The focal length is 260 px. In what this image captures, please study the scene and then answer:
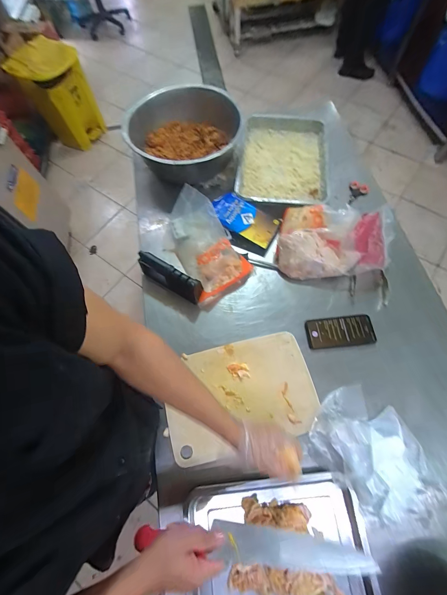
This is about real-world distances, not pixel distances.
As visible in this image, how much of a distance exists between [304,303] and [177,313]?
1.151 feet

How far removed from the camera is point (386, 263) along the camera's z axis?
2.261 ft

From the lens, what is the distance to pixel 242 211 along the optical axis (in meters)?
0.765

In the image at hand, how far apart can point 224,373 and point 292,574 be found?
14.63 inches

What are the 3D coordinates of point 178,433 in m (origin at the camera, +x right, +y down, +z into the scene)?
(-0.103, 0.312, 0.584)

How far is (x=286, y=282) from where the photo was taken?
729mm

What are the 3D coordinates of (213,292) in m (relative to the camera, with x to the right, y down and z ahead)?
(-0.028, -0.013, 0.692)

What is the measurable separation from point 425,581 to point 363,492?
0.643 feet

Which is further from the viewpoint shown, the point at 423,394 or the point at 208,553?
the point at 423,394

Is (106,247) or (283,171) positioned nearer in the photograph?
(283,171)

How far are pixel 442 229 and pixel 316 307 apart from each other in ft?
5.449

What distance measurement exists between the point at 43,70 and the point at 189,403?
235.3cm

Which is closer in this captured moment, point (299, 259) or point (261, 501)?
point (261, 501)

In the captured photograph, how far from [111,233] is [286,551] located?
5.891 feet

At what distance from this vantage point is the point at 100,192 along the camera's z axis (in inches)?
74.59

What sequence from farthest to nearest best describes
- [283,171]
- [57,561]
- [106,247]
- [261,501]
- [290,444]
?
[106,247] → [283,171] → [261,501] → [290,444] → [57,561]

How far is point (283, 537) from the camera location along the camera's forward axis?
390mm

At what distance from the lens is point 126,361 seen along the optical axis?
37.8 centimetres

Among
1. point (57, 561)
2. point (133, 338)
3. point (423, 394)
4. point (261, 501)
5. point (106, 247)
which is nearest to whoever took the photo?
point (57, 561)

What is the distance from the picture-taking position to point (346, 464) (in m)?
0.528

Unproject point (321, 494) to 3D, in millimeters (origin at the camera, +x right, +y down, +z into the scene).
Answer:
(202, 408, 528)

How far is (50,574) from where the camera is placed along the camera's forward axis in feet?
0.734

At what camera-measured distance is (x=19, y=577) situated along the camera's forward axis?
0.651 ft
